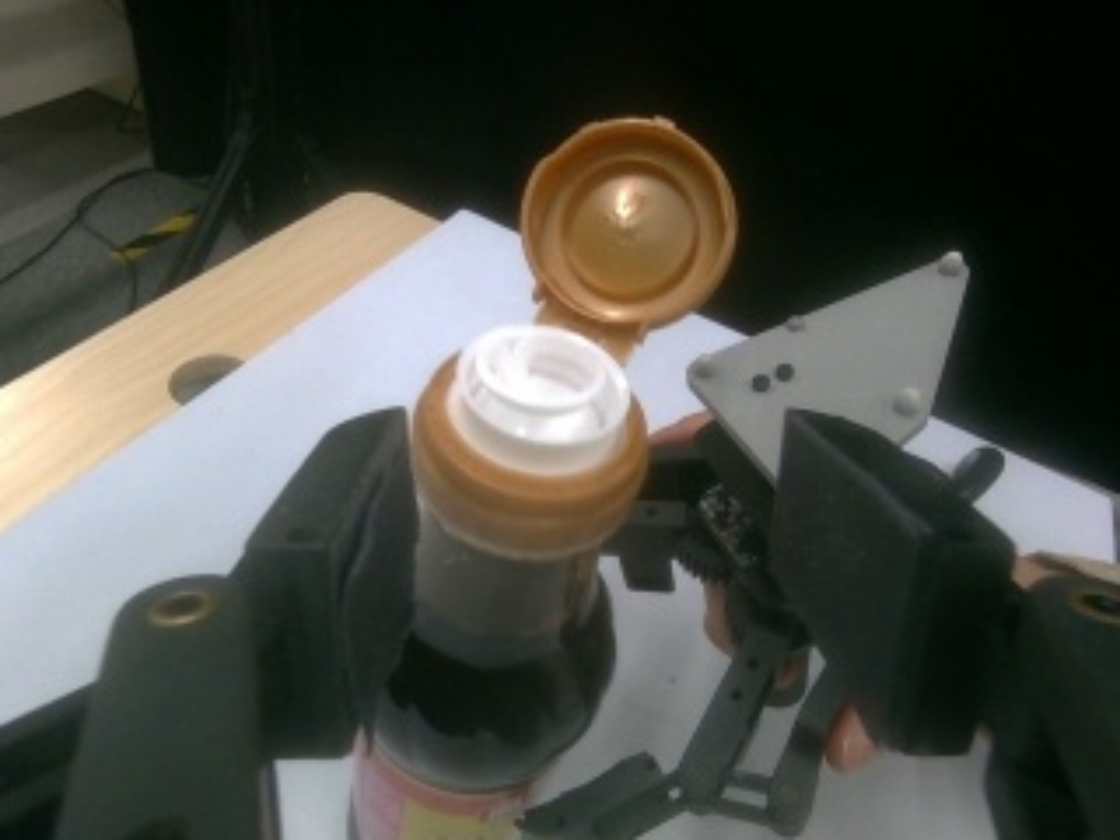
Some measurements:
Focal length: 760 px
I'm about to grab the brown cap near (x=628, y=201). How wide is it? around 3.9 cm
